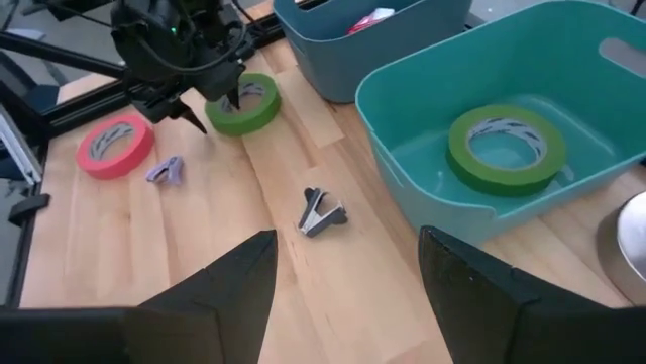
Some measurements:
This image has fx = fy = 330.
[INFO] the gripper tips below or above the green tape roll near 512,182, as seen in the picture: below
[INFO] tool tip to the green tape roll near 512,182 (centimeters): 30
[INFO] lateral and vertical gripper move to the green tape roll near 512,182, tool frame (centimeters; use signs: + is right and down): 19, 6
